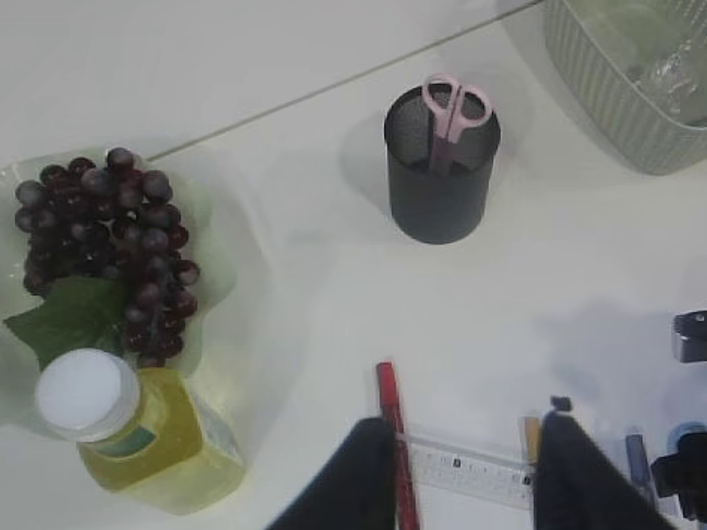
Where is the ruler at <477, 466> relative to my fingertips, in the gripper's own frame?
right by 0.012 m, down by 0.244 m, forward by 0.340 m

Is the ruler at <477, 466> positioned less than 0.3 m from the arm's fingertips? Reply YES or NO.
NO

